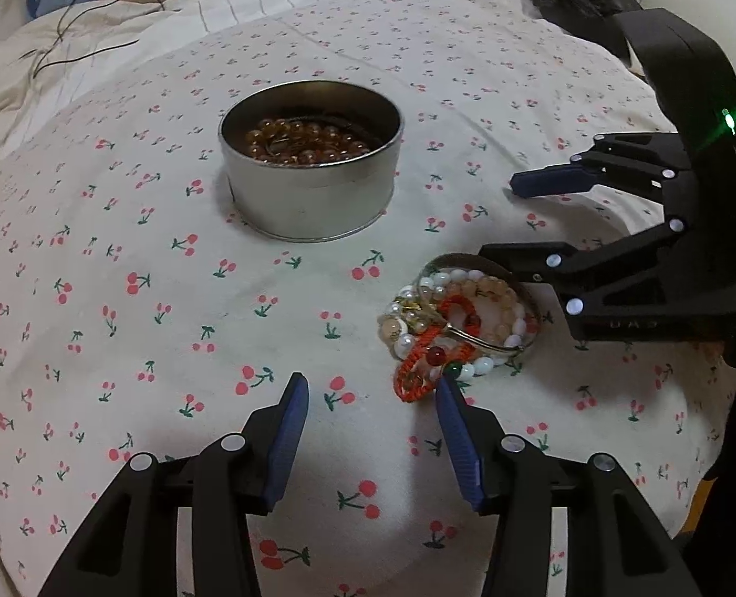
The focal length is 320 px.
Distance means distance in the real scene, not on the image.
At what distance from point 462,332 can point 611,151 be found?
5.79 inches

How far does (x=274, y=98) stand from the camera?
0.542 ft

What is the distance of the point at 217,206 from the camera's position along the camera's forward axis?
16.4 centimetres

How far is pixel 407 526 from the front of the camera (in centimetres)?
9.1

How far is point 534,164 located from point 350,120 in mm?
139

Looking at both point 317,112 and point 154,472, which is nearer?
point 154,472

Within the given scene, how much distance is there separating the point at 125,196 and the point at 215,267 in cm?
10.2

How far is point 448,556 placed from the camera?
0.279 ft

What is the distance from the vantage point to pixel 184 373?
0.421 ft

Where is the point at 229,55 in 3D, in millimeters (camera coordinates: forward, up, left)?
(265, 277, 158)

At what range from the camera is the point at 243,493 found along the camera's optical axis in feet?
0.204

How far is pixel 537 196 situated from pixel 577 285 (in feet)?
0.334

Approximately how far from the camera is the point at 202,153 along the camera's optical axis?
0.184m

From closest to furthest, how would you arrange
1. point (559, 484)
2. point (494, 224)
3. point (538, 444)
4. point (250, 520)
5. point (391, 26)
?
point (559, 484), point (250, 520), point (538, 444), point (494, 224), point (391, 26)

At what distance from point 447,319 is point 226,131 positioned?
146mm

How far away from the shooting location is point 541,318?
148 mm

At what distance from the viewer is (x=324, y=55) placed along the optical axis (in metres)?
0.264

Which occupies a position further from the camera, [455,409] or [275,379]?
[275,379]

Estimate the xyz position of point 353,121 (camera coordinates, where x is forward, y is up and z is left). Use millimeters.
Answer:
(181, 110, 9)

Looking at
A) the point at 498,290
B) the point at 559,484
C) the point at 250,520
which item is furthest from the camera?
the point at 498,290

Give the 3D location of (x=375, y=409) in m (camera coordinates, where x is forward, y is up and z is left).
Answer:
(0.120, -0.043, -0.003)

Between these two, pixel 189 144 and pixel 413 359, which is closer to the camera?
pixel 413 359

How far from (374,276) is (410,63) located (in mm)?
248
